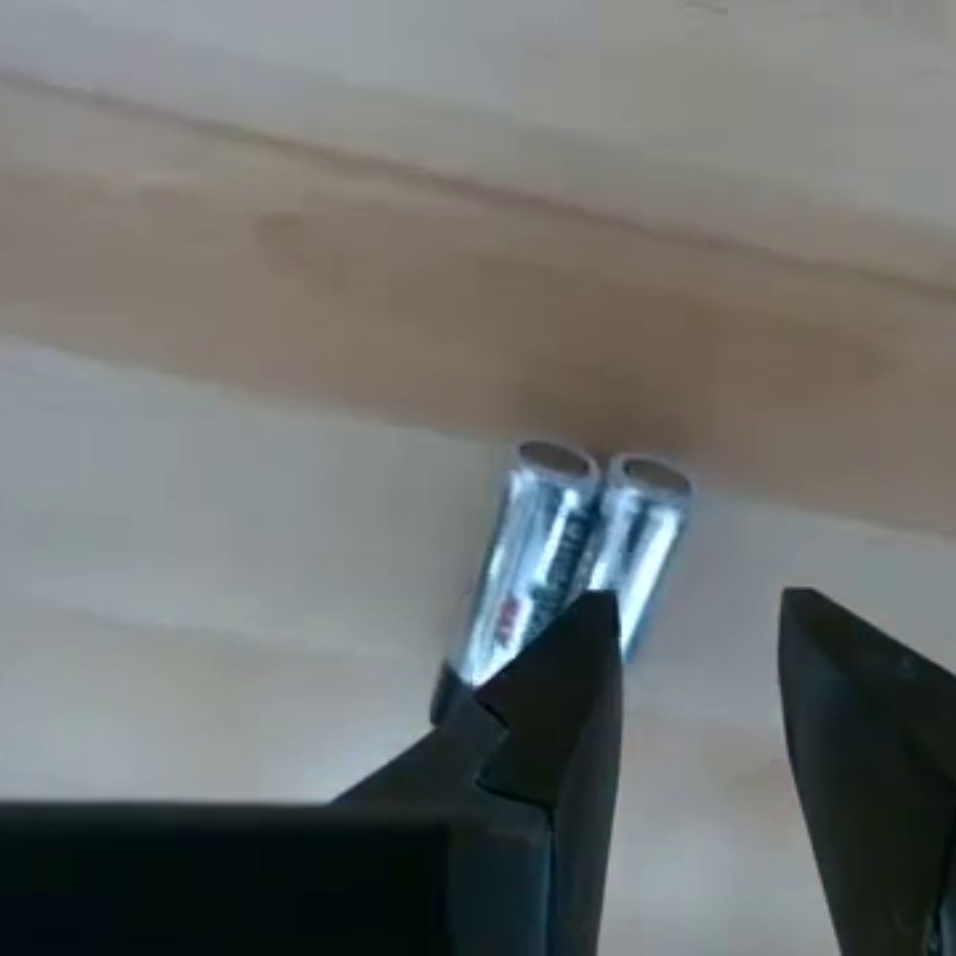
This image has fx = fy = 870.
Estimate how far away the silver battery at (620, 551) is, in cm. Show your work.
Real span ≈ 1.2 cm
Edge pixels: (588, 542), (665, 565)
Span in pixels = √((665 - 588)² + (565 - 542)²) = 80 px
Depth = focal length × real span / span in pixels = 870 × 1.2 / 80 = 13.1 cm
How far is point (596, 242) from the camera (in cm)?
11.4
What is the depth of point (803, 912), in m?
0.172
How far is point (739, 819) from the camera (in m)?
0.161
